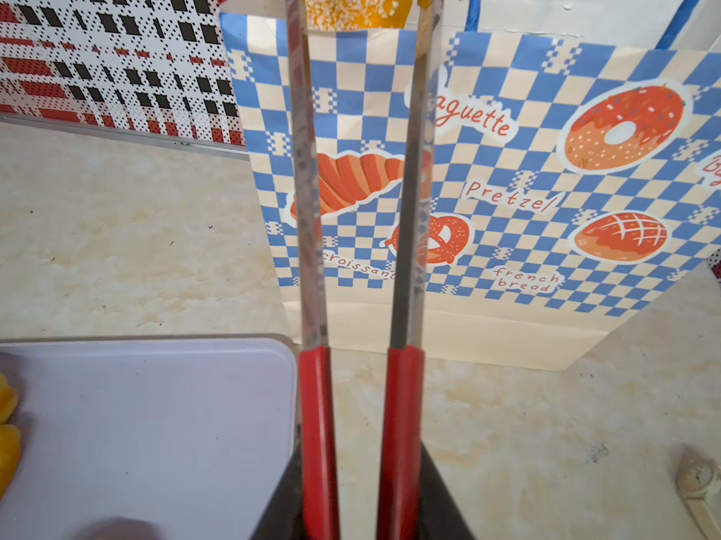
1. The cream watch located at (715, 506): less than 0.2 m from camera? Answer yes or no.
No
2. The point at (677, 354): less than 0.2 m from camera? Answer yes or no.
No
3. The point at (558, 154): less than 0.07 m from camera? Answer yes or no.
No
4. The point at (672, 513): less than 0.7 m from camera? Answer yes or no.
Yes
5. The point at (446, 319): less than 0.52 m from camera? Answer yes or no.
Yes
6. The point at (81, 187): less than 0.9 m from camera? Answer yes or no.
Yes
